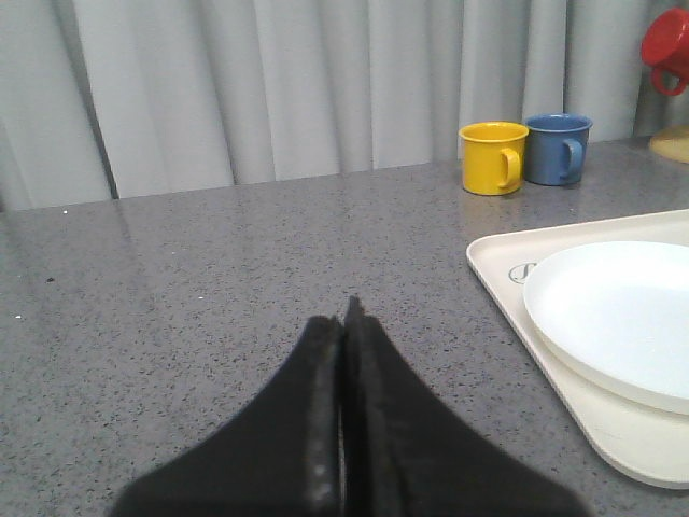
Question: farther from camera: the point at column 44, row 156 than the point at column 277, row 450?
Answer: Yes.

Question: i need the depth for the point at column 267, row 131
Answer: Around 704 millimeters.

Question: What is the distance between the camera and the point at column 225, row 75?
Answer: Around 669 millimeters.

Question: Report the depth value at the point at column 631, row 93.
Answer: Around 738 millimeters.

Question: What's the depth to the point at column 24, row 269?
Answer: Around 544 millimeters.

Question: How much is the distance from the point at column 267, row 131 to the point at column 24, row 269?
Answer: Around 325 millimeters.

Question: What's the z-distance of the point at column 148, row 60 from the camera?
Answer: Around 634 millimeters.

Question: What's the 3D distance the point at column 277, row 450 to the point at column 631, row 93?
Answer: Around 815 millimeters.

